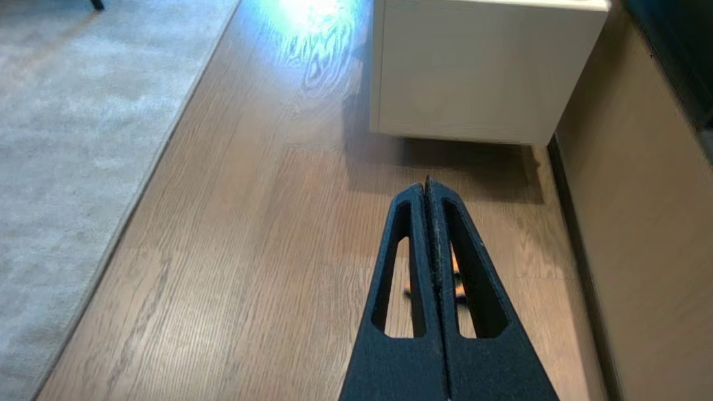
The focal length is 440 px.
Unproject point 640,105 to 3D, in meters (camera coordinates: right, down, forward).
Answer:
(0.457, -0.154, 0.674)

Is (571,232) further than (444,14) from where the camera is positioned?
Yes

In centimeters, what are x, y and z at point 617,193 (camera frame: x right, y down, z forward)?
(44.9, -1.2, 72.3)

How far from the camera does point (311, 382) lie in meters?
0.71

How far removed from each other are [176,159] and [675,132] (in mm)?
965

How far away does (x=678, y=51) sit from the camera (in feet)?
1.97

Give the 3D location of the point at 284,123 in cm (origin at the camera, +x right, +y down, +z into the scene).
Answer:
(-17.9, -19.2, 111.2)

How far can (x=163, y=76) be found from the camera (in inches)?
47.92

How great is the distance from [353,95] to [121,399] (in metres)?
0.85

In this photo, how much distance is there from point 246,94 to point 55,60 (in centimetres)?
54.1

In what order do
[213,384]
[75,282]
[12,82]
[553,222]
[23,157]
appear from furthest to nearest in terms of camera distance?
1. [12,82]
2. [23,157]
3. [553,222]
4. [75,282]
5. [213,384]

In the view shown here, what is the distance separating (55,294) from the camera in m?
0.81

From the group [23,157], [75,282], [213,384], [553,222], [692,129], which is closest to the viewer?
[692,129]

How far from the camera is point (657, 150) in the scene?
2.051 feet

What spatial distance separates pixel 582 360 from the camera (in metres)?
0.73

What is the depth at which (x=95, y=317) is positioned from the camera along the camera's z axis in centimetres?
79.1

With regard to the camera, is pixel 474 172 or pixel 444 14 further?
pixel 474 172

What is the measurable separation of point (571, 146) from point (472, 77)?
29.0 cm

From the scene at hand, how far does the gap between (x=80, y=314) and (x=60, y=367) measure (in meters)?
0.09

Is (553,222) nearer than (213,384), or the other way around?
(213,384)

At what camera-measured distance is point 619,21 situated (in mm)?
759

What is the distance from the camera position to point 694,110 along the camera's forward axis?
55.5cm

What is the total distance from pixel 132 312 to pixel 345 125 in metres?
0.62
